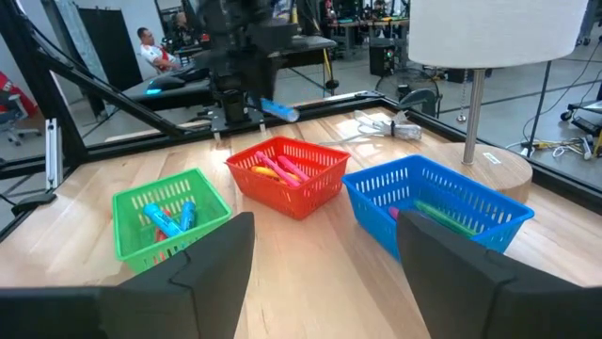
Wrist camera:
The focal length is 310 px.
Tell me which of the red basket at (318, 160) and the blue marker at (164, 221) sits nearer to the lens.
The blue marker.
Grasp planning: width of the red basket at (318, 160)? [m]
0.169 metres.
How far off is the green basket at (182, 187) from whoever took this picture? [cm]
42.7 centimetres.
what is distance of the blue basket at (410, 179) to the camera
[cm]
38.7 centimetres.
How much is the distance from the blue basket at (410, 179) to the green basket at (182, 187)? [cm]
30.8 centimetres.
